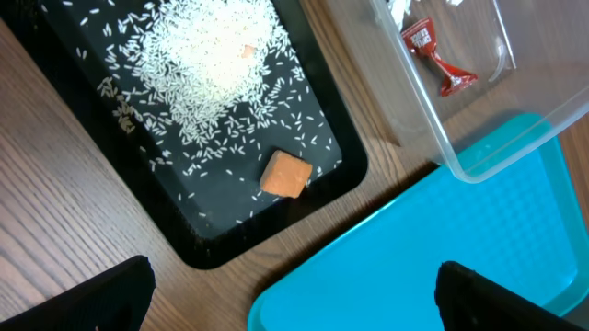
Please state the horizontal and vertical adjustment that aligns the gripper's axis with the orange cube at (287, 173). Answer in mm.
left 7, then down 53
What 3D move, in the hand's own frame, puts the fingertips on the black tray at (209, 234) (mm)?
left 84, then down 117, then forward 163
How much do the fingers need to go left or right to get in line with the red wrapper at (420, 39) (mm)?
right 116
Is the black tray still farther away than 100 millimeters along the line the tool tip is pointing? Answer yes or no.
yes
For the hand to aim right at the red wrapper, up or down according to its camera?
up
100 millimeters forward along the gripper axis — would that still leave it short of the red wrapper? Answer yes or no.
yes
